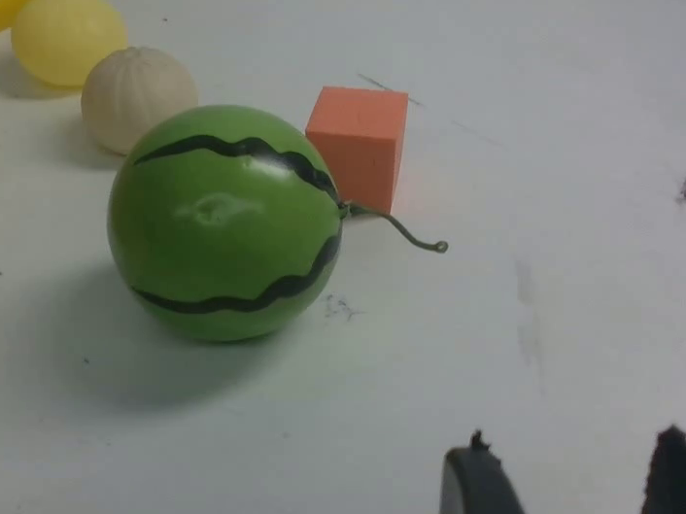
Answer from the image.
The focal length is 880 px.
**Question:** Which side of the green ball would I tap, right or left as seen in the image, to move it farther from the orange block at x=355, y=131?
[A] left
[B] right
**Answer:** [B] right

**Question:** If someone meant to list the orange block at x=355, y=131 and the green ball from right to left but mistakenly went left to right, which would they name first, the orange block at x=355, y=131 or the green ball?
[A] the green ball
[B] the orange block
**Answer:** [A] the green ball

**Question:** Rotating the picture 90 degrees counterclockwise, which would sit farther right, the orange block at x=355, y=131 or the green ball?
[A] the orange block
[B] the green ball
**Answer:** [B] the green ball

